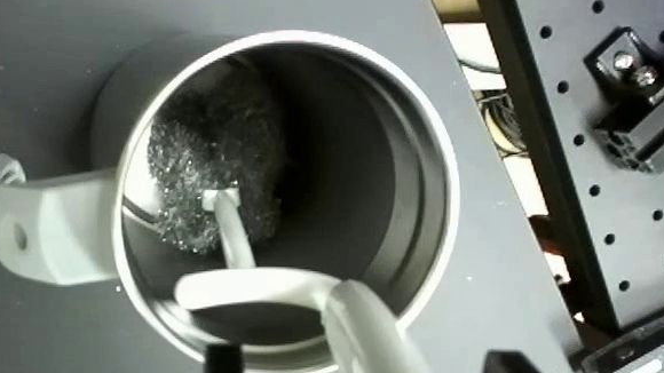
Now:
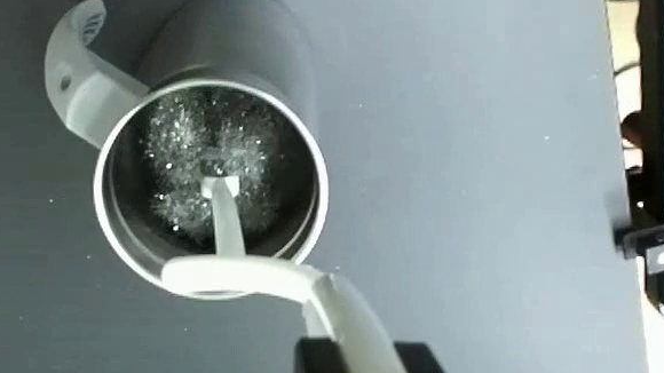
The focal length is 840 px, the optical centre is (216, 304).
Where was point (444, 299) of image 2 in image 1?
out of view
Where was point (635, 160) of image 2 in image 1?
[560, 268]
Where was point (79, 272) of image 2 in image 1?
out of view
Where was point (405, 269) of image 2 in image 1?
out of view
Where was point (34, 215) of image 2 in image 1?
out of view
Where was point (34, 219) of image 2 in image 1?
out of view
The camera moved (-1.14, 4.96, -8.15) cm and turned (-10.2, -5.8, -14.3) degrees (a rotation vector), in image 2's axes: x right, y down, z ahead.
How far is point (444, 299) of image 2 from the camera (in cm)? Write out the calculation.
Match in image 1: out of view, so can't triangulate
Depth: about 57.5 cm
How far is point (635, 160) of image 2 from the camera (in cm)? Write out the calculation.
Match in image 1: (560, 268)
Lens distortion: small
With the camera's turn undone = (560, 268) rotated by (10.2, 5.8, 14.3) degrees = (687, 215)
Parallax in y = 215 - 160 = 55 px
Pixels from centre = 215 - 304 = -89 px
Depth = (focal length * move down - pixels from centre * move ahead) / parallax = (840 * 4.96 - (-89) * (-8.15)) / 55 = (4166.4 - 725.35) / 55 = 3441.05 / 55 = 62.6 cm
